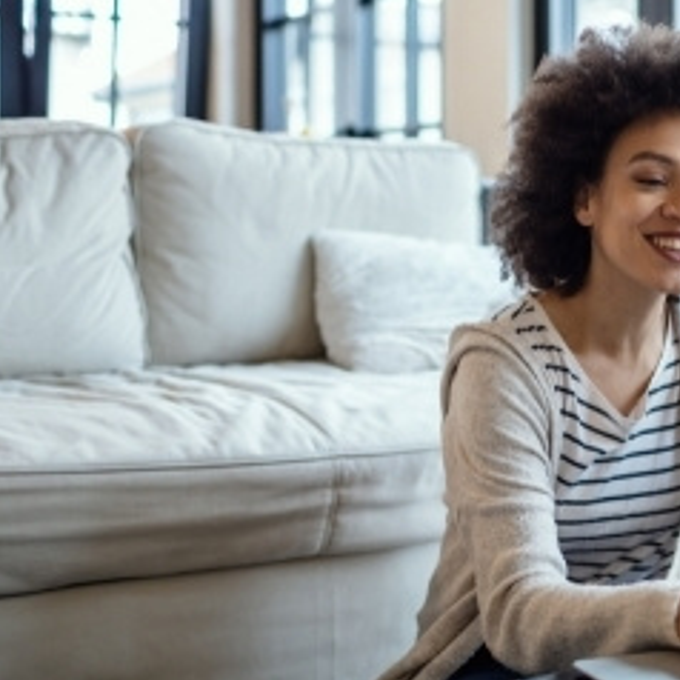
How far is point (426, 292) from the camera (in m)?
2.805
